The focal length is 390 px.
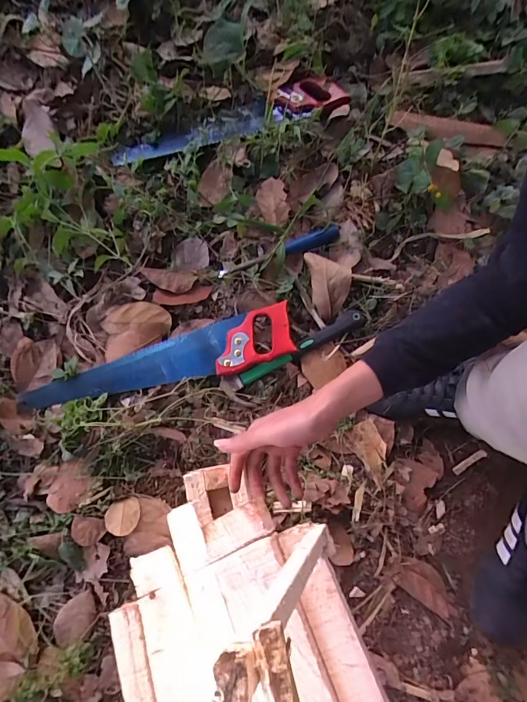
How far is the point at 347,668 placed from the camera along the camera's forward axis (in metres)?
0.349

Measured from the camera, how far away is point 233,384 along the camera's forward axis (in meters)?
0.636

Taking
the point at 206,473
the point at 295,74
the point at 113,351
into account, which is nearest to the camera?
the point at 206,473

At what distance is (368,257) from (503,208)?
9.23 inches

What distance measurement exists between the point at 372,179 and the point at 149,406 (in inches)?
21.39

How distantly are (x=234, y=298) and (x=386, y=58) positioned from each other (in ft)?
1.701

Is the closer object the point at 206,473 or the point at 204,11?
the point at 206,473

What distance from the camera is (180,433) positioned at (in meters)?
0.632

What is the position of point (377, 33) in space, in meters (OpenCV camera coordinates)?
(0.204, -0.566, 0.697)

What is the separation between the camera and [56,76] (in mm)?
795

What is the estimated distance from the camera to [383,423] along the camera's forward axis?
0.626 m

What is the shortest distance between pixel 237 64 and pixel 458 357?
26.91 inches

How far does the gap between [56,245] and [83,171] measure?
0.156m

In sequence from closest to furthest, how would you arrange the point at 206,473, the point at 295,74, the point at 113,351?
the point at 206,473 < the point at 113,351 < the point at 295,74

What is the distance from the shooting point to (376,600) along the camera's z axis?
1.917 feet

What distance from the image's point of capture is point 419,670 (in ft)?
1.846

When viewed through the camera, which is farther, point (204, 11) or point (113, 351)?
point (204, 11)

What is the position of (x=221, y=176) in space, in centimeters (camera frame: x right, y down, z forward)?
(-7.6, -31.9, 71.5)

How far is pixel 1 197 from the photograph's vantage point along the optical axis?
757 millimetres

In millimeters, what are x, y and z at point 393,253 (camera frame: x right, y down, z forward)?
(228, -171, 686)

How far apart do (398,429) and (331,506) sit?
0.525ft

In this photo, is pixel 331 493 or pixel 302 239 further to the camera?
pixel 302 239

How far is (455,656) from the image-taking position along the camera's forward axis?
1.849 feet
